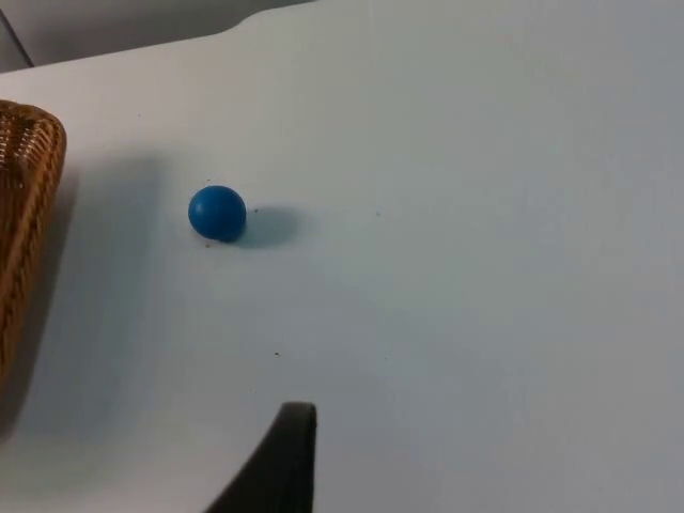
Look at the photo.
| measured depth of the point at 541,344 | 16.6 inches |
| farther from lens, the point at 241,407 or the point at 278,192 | the point at 278,192 |
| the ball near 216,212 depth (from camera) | 18.9 inches |
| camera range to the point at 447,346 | 16.9 inches |
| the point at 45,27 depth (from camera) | 28.1 inches |
